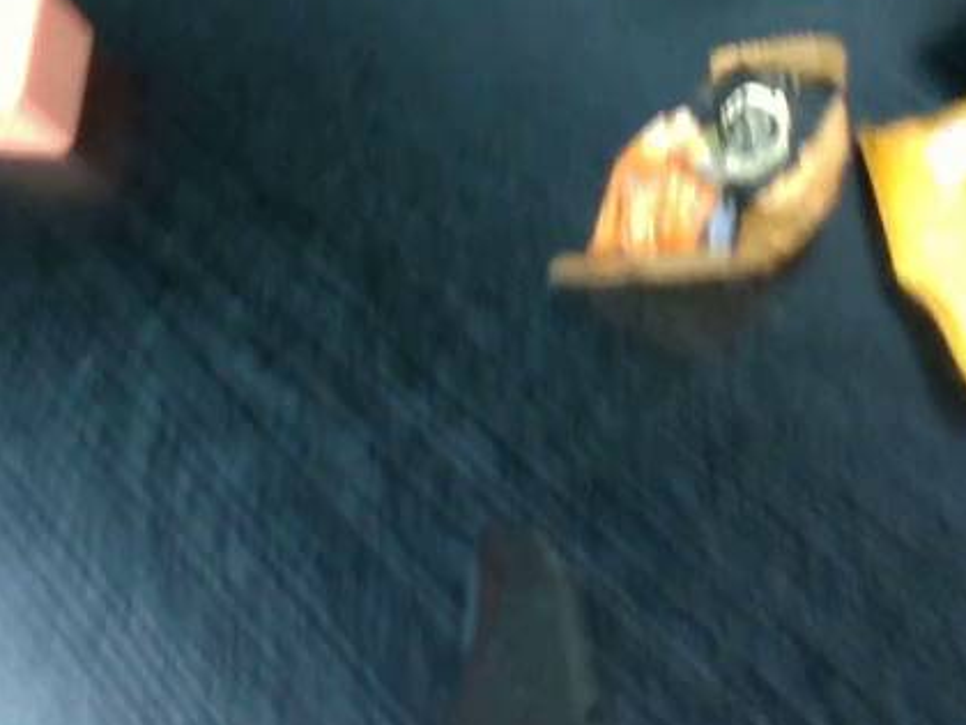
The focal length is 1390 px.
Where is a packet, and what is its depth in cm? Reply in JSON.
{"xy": [727, 180], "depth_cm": 31.8}
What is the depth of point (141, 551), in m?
0.350
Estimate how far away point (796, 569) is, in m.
0.315
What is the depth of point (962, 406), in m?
0.317
